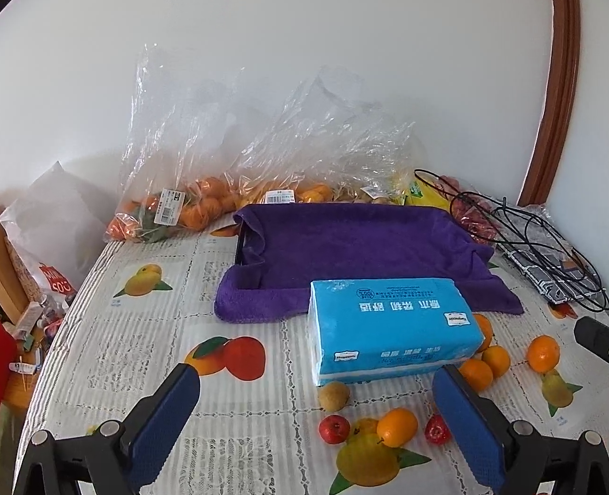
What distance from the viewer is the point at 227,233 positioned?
17.70 inches

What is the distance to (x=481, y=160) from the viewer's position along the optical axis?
1.909 ft

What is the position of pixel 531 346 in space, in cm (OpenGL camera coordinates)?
(26.3, -10.6, -24.4)

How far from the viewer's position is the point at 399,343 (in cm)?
21.5

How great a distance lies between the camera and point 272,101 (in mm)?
479

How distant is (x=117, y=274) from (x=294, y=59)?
1.498 ft

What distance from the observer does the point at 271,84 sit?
1.513ft

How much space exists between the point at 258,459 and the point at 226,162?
0.455m

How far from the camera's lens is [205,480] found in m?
0.160

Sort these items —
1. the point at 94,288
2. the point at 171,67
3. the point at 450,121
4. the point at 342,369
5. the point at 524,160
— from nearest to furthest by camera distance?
1. the point at 342,369
2. the point at 94,288
3. the point at 171,67
4. the point at 450,121
5. the point at 524,160

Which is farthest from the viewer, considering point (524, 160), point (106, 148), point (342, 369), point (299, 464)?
point (524, 160)

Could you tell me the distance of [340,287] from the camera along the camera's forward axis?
26.3cm

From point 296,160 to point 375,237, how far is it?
7.02 inches

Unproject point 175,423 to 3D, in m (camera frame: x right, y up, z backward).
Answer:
(-0.045, -0.058, -0.078)

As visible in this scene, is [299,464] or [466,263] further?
[466,263]

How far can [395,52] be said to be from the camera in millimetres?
442

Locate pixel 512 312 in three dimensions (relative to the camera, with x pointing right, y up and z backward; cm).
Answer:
(28.4, -8.0, -31.4)

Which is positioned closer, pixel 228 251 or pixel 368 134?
pixel 228 251

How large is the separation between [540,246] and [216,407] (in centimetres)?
59.7

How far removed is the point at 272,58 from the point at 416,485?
0.609 metres

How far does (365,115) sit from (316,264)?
0.916ft

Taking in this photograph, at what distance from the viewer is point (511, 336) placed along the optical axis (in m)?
0.284

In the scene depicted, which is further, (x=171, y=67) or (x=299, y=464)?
(x=171, y=67)
